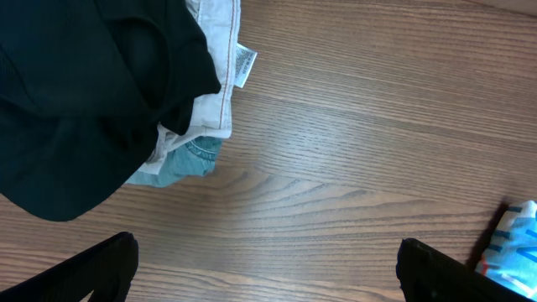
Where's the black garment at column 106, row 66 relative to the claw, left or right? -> Left.
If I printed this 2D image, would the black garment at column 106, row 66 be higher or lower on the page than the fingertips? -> Higher.
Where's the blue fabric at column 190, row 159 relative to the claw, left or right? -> Left.
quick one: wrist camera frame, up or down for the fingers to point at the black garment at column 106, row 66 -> Up.
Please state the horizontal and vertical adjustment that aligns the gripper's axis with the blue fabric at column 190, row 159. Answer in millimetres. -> Left 74 mm, down 49 mm.
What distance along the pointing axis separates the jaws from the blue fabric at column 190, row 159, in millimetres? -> 159 mm.
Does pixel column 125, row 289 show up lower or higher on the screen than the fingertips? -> Lower.
